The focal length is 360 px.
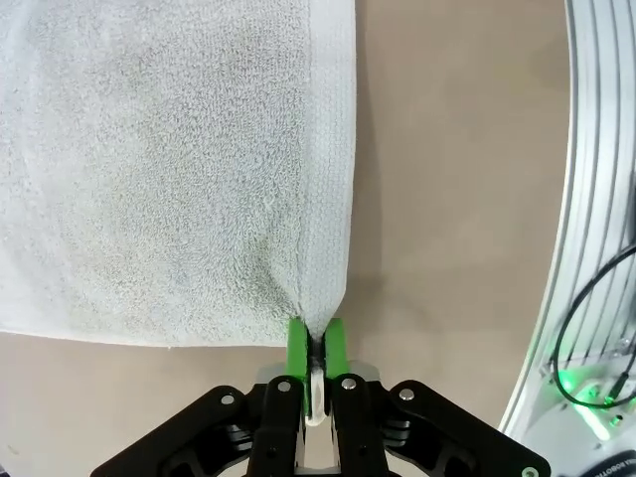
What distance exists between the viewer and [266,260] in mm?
160

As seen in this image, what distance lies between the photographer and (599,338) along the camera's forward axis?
1.083 feet

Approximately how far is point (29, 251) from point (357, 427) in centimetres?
20.3

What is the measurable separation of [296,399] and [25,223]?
0.598 feet

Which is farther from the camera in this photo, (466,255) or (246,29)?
(466,255)

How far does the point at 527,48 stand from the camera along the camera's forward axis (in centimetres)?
11.9

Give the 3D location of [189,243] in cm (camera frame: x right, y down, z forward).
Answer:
(-5.8, -0.1, 15.9)

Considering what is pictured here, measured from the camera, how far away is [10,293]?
0.178 meters

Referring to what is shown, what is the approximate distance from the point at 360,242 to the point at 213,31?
11.0 cm

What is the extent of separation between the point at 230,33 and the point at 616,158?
1.172ft

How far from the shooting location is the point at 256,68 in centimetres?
13.0

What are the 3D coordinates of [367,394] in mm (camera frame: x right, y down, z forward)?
(15, 43, 99)

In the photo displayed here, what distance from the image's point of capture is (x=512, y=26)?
11.6 cm

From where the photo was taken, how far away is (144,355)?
185mm

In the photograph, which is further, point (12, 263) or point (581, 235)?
point (581, 235)

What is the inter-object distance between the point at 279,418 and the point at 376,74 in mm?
125

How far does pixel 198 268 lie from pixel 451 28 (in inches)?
6.06

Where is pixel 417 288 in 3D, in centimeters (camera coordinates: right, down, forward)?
(4.7, 2.0, 16.1)

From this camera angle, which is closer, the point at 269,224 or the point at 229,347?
the point at 269,224

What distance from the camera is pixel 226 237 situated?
15.7 centimetres

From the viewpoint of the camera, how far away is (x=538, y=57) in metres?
0.120

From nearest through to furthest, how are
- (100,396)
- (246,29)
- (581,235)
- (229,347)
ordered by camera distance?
(246,29), (229,347), (100,396), (581,235)

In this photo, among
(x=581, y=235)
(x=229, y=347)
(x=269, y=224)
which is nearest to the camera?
(x=269, y=224)
